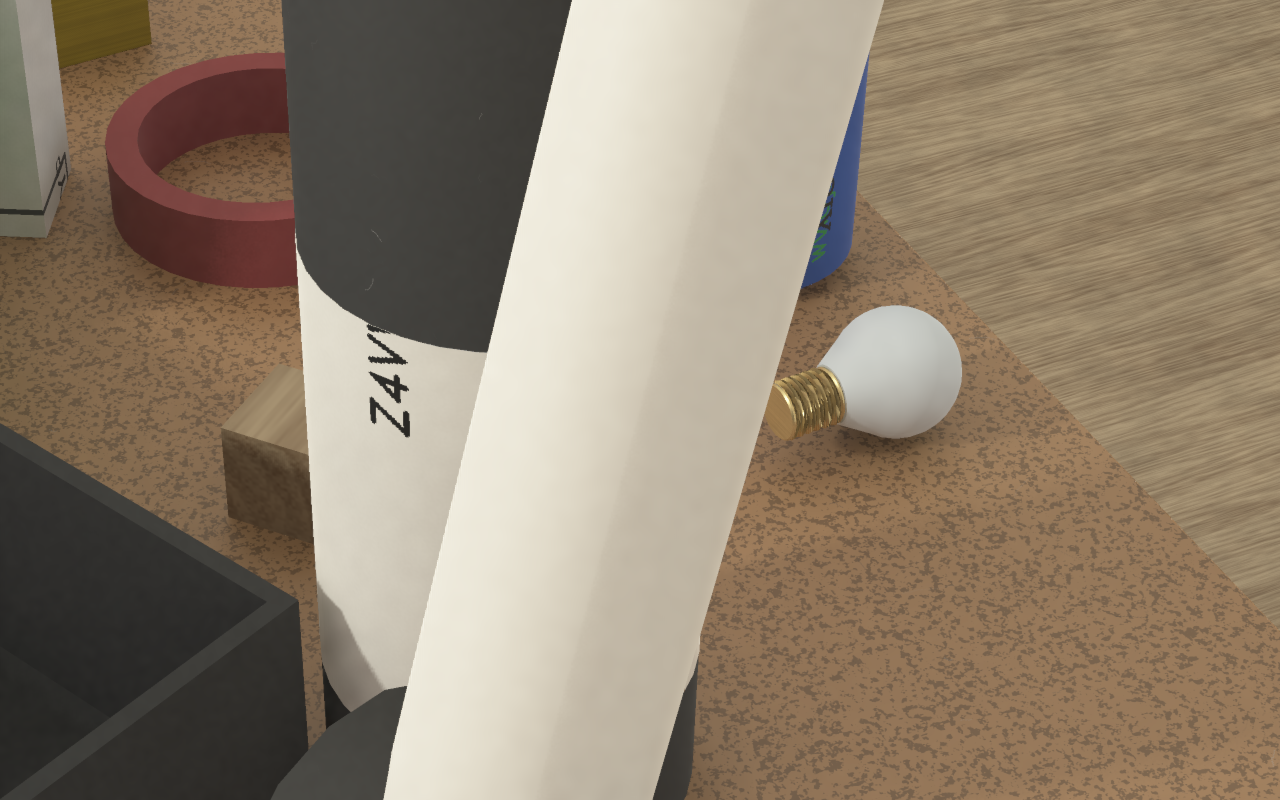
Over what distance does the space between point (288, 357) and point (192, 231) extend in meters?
0.051

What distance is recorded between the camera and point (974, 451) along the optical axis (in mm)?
751

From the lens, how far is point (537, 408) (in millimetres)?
415

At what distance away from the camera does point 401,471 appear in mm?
548

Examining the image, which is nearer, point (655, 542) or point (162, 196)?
point (655, 542)

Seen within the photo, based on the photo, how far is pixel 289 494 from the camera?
705 millimetres

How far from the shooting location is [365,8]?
485 millimetres

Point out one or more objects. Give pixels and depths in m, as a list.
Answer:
- bulb [873,379]: 0.731 m

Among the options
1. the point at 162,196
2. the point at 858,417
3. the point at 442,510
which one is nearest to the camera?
the point at 442,510

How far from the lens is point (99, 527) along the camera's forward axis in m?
0.614

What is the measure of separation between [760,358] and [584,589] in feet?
0.150

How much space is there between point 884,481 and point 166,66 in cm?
30.6

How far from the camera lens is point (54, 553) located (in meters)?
0.633

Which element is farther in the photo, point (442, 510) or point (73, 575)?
point (73, 575)

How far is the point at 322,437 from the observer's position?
1.855 feet

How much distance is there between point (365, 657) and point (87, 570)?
8.0 cm

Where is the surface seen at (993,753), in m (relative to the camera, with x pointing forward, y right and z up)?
(0.659, 0.086, -0.086)

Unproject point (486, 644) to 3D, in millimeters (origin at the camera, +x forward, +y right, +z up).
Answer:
(432, -24, -39)
